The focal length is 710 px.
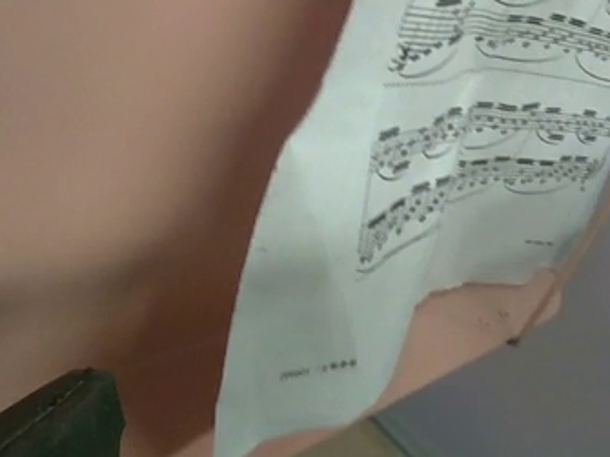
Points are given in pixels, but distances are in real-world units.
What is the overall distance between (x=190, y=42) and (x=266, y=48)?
0.02 m

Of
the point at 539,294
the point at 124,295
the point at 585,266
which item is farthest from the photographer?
the point at 585,266

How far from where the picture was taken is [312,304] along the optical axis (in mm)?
150

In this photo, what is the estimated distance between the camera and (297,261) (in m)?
0.14

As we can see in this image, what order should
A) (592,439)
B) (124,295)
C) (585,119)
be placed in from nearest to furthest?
(124,295), (585,119), (592,439)

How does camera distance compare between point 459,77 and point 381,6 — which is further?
point 459,77

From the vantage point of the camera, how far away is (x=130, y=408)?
0.17 meters

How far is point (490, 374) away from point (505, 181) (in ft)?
1.85

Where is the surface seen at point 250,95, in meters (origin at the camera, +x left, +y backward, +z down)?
(0.010, -0.129, -0.024)

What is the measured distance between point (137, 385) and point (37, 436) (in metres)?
0.09

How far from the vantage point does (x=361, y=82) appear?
0.13 meters

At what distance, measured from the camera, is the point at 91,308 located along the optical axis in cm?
14.7

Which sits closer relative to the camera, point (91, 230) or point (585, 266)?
point (91, 230)

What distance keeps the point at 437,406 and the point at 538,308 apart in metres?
0.57

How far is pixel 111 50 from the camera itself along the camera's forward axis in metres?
0.10

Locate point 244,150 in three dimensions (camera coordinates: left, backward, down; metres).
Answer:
(0.011, -0.139, -0.015)

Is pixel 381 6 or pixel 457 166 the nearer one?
pixel 381 6

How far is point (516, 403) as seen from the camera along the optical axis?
2.416 feet

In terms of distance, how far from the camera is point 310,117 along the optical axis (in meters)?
0.12

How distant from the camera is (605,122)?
0.24m

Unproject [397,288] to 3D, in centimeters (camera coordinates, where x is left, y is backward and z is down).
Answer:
(-2.3, -17.9, 1.5)

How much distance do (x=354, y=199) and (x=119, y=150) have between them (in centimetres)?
4.8

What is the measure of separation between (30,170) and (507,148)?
143 millimetres
